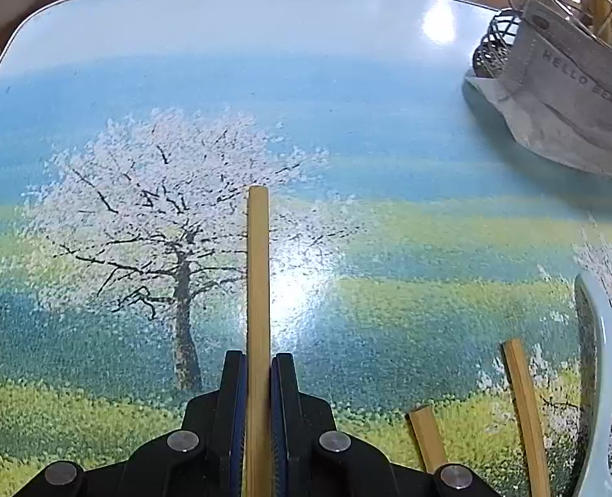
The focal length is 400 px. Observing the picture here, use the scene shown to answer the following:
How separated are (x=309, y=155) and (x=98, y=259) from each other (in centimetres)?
9.5

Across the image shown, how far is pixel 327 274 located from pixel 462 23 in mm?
223

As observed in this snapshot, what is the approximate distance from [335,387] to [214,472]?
6.4 centimetres

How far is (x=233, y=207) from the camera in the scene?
0.15 metres

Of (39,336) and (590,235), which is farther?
(590,235)

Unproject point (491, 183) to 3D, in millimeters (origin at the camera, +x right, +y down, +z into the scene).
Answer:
(90, -31, 174)

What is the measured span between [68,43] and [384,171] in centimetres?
19.3

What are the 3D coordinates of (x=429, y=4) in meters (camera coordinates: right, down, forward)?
(0.096, -0.177, 0.240)

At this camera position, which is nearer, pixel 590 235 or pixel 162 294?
pixel 162 294

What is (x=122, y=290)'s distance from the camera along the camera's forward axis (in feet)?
0.43

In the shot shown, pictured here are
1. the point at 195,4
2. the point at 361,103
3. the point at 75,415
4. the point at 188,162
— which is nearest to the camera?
the point at 75,415

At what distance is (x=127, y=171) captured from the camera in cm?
15.0

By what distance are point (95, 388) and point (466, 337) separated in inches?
5.37

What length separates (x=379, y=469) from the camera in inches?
2.77

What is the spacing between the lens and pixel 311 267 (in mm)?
144

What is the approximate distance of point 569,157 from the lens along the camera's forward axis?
17.1cm

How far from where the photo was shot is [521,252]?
0.16m

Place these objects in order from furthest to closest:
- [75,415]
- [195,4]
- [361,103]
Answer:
[195,4]
[361,103]
[75,415]

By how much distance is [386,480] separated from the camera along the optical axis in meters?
0.07

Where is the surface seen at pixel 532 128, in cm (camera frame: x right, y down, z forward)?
(11.5, -6.0, 16.8)

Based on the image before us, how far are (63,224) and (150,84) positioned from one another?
8.2 cm

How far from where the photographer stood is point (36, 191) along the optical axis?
0.14 m
